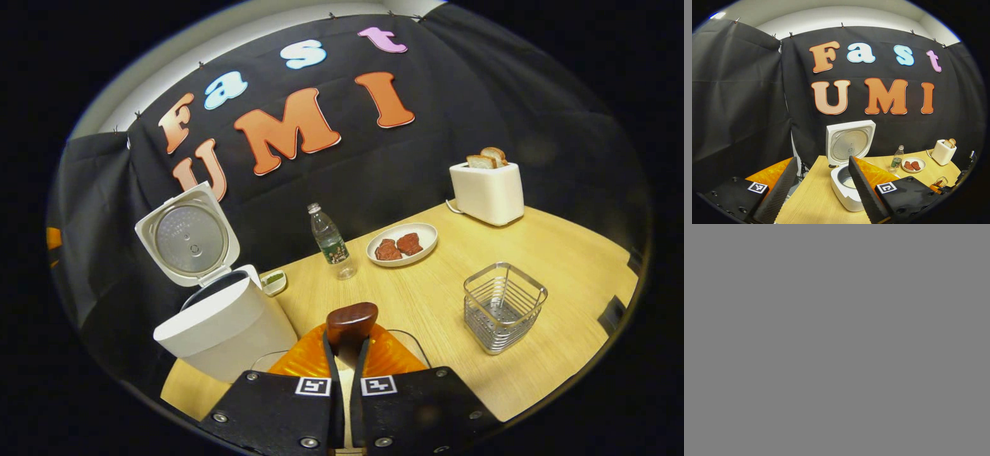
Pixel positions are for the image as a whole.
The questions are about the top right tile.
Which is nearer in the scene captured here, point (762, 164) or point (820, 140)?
point (762, 164)

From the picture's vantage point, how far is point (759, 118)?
58.8 centimetres

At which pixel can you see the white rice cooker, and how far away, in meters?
[847,195], 0.307 meters

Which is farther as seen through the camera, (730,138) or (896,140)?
(896,140)

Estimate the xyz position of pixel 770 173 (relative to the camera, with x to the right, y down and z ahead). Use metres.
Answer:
(-0.071, 0.075, 0.081)

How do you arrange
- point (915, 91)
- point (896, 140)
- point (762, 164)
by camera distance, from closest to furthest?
point (762, 164)
point (915, 91)
point (896, 140)

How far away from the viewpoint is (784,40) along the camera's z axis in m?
0.78

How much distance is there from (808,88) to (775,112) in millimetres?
354

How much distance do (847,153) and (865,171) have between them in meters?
0.39

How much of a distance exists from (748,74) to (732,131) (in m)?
0.44

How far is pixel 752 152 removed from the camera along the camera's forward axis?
1.568ft

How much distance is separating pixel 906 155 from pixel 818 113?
2.816ft

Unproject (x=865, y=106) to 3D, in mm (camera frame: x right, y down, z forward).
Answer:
(187, -49, 798)

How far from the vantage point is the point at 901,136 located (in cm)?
79.2

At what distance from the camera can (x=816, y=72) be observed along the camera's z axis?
0.81 meters

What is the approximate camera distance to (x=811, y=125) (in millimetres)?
955

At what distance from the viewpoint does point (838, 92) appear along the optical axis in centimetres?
80.9

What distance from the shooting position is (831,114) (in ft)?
2.79
